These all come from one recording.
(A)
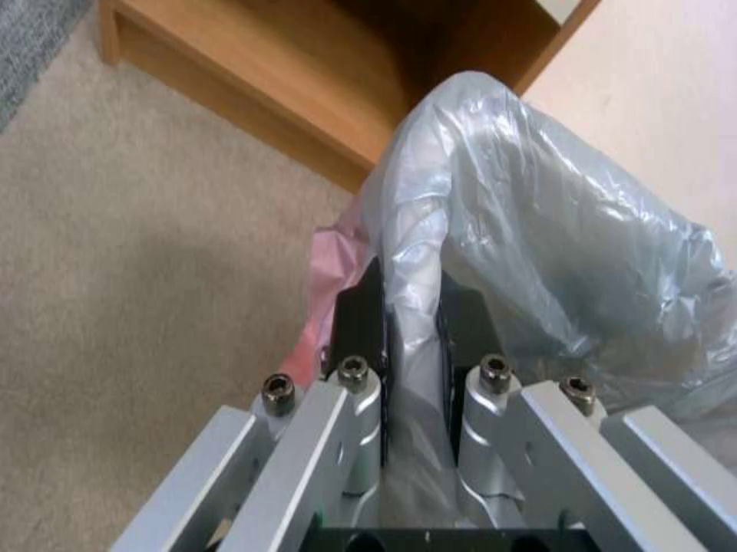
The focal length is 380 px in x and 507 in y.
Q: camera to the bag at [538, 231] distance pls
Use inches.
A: Roughly 6.6 in from the viewpoint.
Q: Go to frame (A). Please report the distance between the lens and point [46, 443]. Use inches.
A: I'd say 10.7 in.
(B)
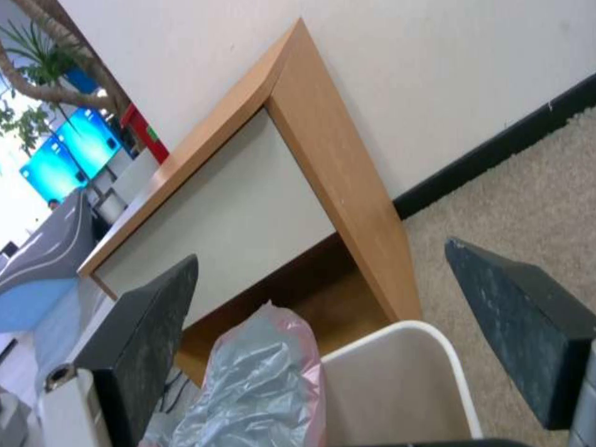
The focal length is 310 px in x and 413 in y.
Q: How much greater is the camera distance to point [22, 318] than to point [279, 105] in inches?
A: Point [22, 318] is 172.9 in farther back.
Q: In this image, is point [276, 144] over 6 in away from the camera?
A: Yes
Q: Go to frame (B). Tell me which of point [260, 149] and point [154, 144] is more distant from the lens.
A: Point [154, 144] is further away.
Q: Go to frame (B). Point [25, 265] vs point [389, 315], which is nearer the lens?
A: Point [389, 315] sits closer.
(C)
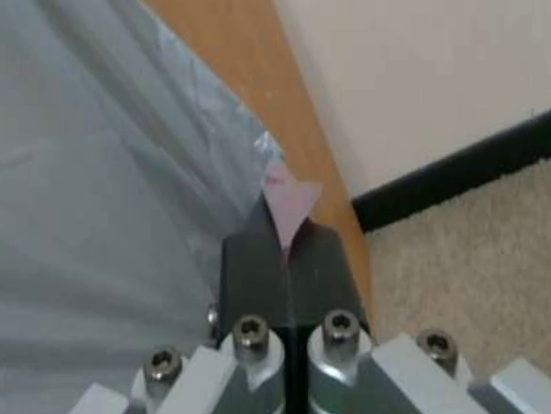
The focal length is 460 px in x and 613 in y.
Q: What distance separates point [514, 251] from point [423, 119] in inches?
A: Around 7.2 in, point to point.
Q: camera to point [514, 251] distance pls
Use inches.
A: Roughly 25.0 in from the viewpoint.
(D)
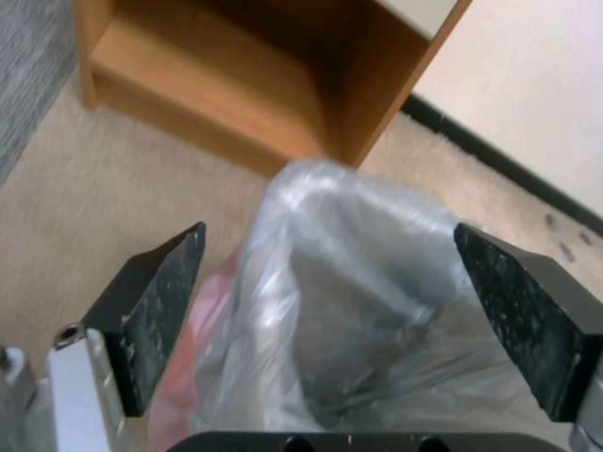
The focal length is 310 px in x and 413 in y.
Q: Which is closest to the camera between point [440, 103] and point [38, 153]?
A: Point [38, 153], I think.
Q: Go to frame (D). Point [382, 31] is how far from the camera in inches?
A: Maybe 19.0 in.
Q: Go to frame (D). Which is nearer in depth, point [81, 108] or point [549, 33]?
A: Point [81, 108], it seems.
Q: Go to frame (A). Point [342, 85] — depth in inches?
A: Point [342, 85] sits about 18.8 in away.
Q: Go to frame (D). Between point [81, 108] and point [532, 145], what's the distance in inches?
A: Around 43.2 in.
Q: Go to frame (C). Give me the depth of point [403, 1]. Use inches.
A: Roughly 24.7 in.
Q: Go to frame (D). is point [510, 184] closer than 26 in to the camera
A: No
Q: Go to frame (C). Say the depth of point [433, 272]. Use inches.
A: Depth: 26.5 in.
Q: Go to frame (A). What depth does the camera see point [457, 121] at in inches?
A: Approximately 5.3 in.
